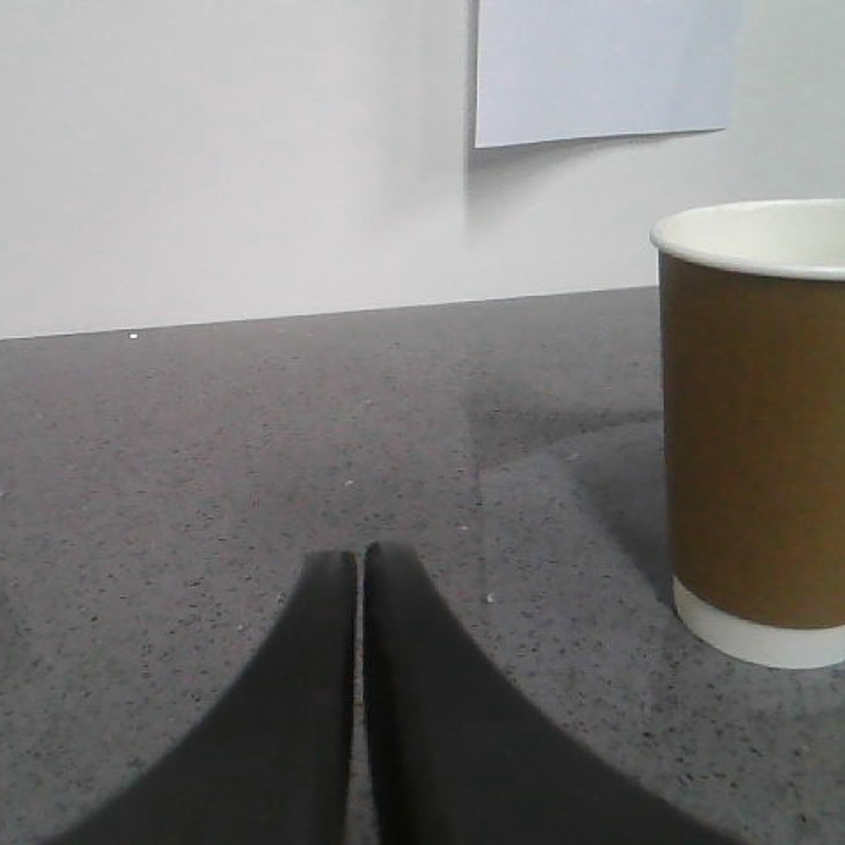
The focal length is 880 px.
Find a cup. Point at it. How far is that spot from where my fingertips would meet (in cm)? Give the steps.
Where the fingertips would meet: at (356, 604), depth: about 12.0 cm
Cup: at (798, 303), depth: about 22.8 cm
Forward = object depth - fingertip depth = 22.8 - 12.0 = 10.8 cm
Right of the fingertips: about 11.4 cm
Down from the fingertips: about -5.1 cm
Distance = sqrt(forward^2 + right^2 + down^2) = sqrt(10.8^2 + 11.4^2 + (-5.1)^2) = 16.5 cm
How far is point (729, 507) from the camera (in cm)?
26.5
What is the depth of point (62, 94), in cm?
58.5
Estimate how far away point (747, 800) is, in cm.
21.8
